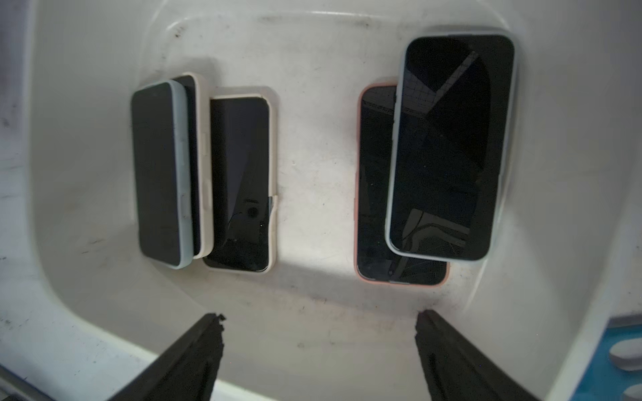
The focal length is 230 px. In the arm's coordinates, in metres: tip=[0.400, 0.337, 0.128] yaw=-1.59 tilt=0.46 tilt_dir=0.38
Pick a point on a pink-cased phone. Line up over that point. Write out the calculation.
Pink-cased phone: pixel (373, 180)
Going straight down, the gripper lands at: (341, 253)
Error right in the image ≈ 0.027 m
Error up in the image ≈ 0.060 m
Image right, in the arm's axes = (cos(yaw), sin(yaw)) = (cos(-1.59), sin(-1.59)) = (-0.019, -1.000)
Image up, in the arm's axes = (-sin(yaw), cos(yaw)) = (1.000, -0.019)
Move = error right × image right + error up × image up = 0.027 × (-0.019, -1.000) + 0.060 × (1.000, -0.019) = (0.059, -0.028) m
Goal = tip + move = (0.400, 0.337) + (0.059, -0.028) = (0.459, 0.309) m
Distance to move = √(0.059² + (-0.028)²) = 0.065 m
Already lined up (within 0.02 m)? 0.065 ≥ 0.02, so no
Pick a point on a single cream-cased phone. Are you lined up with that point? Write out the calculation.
Single cream-cased phone: pixel (239, 180)
Going straight down, the gripper lands at: (341, 253)
Error right in the image ≈ -0.089 m
Error up in the image ≈ 0.059 m
Image right, in the arm's axes = (cos(yaw), sin(yaw)) = (cos(-1.59), sin(-1.59)) = (-0.019, -1.000)
Image up, in the arm's axes = (-sin(yaw), cos(yaw)) = (1.000, -0.019)
Move = error right × image right + error up × image up = -0.089 × (-0.019, -1.000) + 0.059 × (1.000, -0.019) = (0.061, 0.088) m
Goal = tip + move = (0.400, 0.337) + (0.061, 0.088) = (0.461, 0.425) m
Distance to move = √(0.061² + 0.088²) = 0.107 m
Lined up (within 0.02 m)? 0.107 ≥ 0.02, so no
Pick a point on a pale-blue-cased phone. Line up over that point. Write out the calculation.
Pale-blue-cased phone: pixel (452, 145)
Going straight down, the gripper lands at: (341, 253)
Error right in the image ≈ 0.080 m
Error up in the image ≈ 0.083 m
Image right, in the arm's axes = (cos(yaw), sin(yaw)) = (cos(-1.59), sin(-1.59)) = (-0.019, -1.000)
Image up, in the arm's axes = (-sin(yaw), cos(yaw)) = (1.000, -0.019)
Move = error right × image right + error up × image up = 0.080 × (-0.019, -1.000) + 0.083 × (1.000, -0.019) = (0.081, -0.082) m
Goal = tip + move = (0.400, 0.337) + (0.081, -0.082) = (0.481, 0.255) m
Distance to move = √(0.081² + (-0.082)²) = 0.115 m
Already lined up (within 0.02 m)? 0.115 ≥ 0.02, so no
